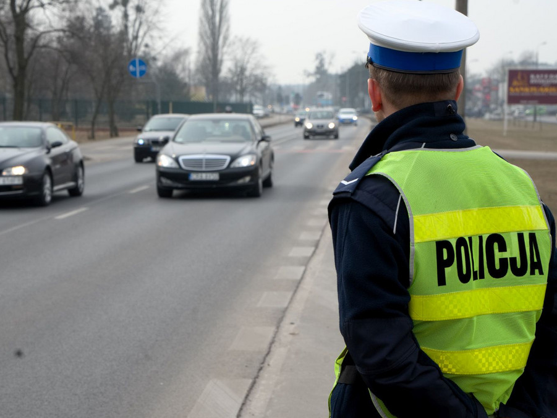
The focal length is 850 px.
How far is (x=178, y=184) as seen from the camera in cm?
1558

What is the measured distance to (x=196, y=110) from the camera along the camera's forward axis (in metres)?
75.5

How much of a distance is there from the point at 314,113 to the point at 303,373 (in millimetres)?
42493

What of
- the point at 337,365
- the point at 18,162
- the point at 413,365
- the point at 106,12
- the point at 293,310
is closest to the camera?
the point at 413,365

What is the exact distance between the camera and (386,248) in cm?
185

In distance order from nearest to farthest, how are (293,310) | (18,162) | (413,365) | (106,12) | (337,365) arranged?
(413,365), (337,365), (293,310), (18,162), (106,12)

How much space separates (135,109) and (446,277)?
66350 millimetres

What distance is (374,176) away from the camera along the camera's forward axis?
1.94m

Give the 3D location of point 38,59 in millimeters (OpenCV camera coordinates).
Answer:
(-13755, -8542, 49077)

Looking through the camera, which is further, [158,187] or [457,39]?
[158,187]

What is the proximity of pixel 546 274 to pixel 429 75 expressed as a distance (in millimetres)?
567

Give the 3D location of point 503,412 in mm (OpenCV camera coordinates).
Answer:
(534, 483, 2010)

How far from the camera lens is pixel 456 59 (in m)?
2.03

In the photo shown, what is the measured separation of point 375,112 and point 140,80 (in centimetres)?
4727

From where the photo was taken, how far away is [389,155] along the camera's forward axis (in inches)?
78.5

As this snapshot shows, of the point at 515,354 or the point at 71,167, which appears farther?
the point at 71,167

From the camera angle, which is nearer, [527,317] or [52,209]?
[527,317]

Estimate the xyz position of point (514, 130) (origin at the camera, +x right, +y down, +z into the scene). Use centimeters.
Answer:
(1727, -572, 6193)

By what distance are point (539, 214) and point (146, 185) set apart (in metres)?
17.0

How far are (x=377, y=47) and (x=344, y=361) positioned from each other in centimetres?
77

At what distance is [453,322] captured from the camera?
192cm

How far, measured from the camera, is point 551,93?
52129 mm

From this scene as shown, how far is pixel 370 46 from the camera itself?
2.07 metres
